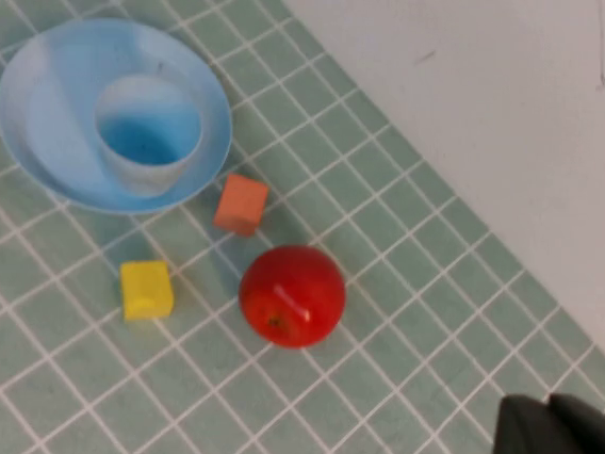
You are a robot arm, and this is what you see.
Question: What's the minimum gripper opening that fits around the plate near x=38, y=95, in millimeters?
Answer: about 193 millimeters

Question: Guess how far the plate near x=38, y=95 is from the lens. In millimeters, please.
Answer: about 547 millimeters

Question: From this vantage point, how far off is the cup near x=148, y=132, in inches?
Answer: about 22.2 inches

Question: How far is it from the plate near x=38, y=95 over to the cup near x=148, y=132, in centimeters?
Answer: about 9.4 centimeters

